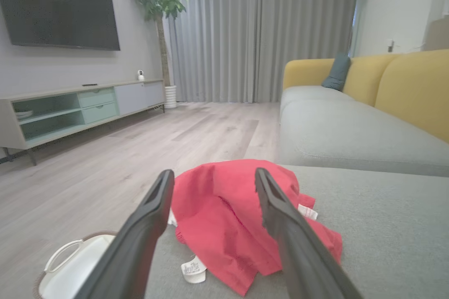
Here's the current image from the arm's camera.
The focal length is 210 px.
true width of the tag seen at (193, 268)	0.029 m
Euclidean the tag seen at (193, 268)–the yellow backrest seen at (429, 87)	1.261 m
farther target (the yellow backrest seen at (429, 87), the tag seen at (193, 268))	The yellow backrest
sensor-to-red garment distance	0.260 m
